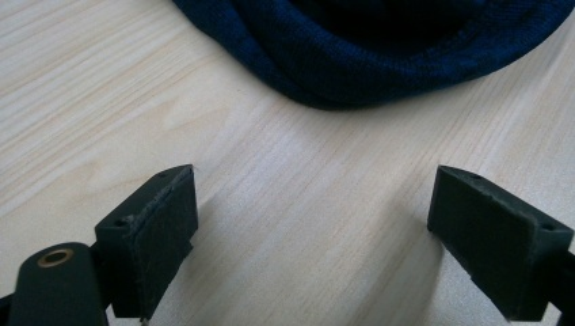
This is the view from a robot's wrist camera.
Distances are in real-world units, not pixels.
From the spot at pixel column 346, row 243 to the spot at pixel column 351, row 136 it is 2 in.
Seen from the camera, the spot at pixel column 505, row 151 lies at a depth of 5 in.
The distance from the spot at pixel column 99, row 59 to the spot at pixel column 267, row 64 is 3 in.
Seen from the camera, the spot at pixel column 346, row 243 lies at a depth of 4 in.
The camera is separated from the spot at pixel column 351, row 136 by 5 in.
